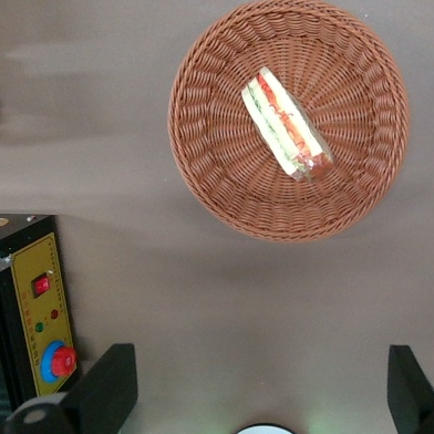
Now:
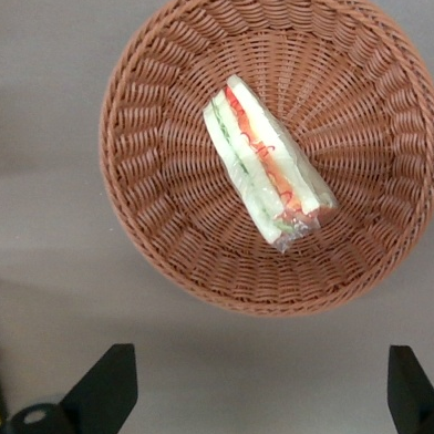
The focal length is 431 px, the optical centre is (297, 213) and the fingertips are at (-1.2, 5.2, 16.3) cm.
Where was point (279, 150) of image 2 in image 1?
[296, 116]
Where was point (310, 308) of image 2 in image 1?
[312, 236]
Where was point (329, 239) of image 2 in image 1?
[327, 189]
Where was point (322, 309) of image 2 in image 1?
[321, 237]
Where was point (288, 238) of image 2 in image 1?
[301, 172]
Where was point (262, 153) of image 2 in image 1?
[284, 118]
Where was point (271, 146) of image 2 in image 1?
[291, 114]
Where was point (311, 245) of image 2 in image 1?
[314, 193]
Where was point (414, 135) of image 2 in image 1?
[388, 112]
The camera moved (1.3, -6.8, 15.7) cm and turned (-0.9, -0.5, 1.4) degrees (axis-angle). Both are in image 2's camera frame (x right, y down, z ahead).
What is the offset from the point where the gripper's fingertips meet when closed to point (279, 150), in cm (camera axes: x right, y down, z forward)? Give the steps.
Same point in image 1: (296, 116)
Lens distortion: small
Without the rotation = (296, 116) rotated by (0.9, 0.5, -1.4) degrees = (297, 109)
Disparity in y = 109 − 150 = -41 px
Pixels from centre = 109 − 213 = -104 px
Depth = (focal length × move down − pixels from centre × move ahead) / disparity = (431 × (-6.8) − (-104) × 15.7) / (-41) = (-2930.8 − (-1632.8)) / (-41) = -1298 / (-41) = 31.7 cm
Right of the camera = (x − centre x) × depth / focal length = (279 − 297) × 31.7 / 431 = -1.3 cm
Down from the camera = (y − centre y) × depth / focal length = (150 − 213) × 31.7 / 431 = -4.6 cm
Offset = (right, down, depth) − fingertips = (-1.3, -4.6, 31.7) − (-1.2, 5.2, 16.3) = (-0.1, -9.8, 15.4) cm
Is that point where the fingertips would close? no
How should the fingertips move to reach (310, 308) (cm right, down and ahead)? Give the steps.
Same point in image 1: (312, 236)
Lens distortion: small
Without the rotation = (312, 236) rotated by (0.9, 0.5, -1.4) degrees = (316, 229)
Disparity in y = 229 − 308 = -79 px
Pixels from centre = 229 − 213 = 16 px
Depth = (focal length × move down − pixels from centre × move ahead) / disparity = (431 × (-6.8) − 16 × 15.7) / (-79) = (-2930.8 − 251.2) / (-79) = -3182 / (-79) = 40.3 cm
Right of the camera = (x − centre x) × depth / focal length = (310 − 297) × 40.3 / 431 = 1.2 cm
Down from the camera = (y − centre y) × depth / focal length = (308 − 213) × 40.3 / 431 = 8.9 cm
Offset = (right, down, depth) − fingertips = (1.2, 8.9, 40.3) − (-1.2, 5.2, 16.3) = (2.4, 3.7, 24.0) cm
Is that point where the fingertips would close? no
